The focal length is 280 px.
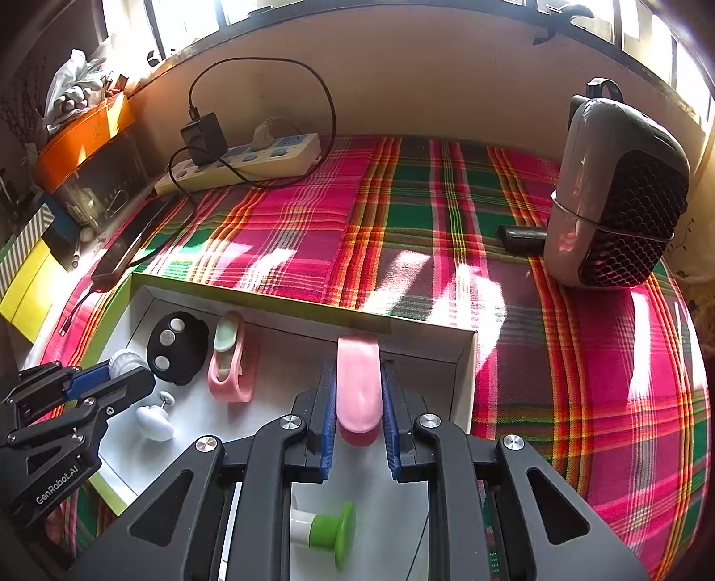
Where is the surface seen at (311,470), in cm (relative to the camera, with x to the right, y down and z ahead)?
(-1.2, 4.7, 6.5)

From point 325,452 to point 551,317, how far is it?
158 millimetres

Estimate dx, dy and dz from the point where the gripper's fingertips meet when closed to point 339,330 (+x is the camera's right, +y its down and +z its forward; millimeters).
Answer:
(-9, -22, 6)

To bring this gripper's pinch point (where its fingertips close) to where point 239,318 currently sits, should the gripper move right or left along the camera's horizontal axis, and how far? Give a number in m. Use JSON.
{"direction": "left", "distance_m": 0.065}

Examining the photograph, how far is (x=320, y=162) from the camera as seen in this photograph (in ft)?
0.96

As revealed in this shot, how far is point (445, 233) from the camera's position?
0.20 meters

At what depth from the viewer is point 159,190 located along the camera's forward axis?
314mm

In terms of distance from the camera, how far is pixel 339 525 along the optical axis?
0.242ft

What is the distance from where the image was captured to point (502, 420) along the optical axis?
0.12 meters

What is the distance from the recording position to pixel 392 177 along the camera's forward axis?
257 millimetres

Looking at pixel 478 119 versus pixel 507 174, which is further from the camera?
pixel 478 119

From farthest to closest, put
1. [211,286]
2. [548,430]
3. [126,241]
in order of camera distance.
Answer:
[126,241] → [211,286] → [548,430]

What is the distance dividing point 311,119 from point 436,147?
0.592ft

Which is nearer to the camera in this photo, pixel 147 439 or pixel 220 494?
pixel 220 494

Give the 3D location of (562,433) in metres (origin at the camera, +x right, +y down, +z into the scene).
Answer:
(0.111, 0.072, 0.103)

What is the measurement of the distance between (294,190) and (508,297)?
0.724ft

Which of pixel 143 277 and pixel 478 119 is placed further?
pixel 478 119

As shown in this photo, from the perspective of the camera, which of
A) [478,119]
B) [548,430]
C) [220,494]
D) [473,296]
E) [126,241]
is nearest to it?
[220,494]

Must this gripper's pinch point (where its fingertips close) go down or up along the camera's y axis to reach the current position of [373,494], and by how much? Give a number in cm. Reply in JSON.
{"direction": "down", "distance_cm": 5.2}

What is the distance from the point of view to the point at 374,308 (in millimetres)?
165

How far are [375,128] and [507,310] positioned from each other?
30.9cm

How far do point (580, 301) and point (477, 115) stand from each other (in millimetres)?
273

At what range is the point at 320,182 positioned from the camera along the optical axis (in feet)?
0.87

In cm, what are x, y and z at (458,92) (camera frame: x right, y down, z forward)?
(13.0, -26.1, 25.7)

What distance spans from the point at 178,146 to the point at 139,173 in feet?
0.34

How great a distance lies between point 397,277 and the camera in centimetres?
17.6

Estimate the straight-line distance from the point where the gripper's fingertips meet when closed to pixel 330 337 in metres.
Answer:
0.03
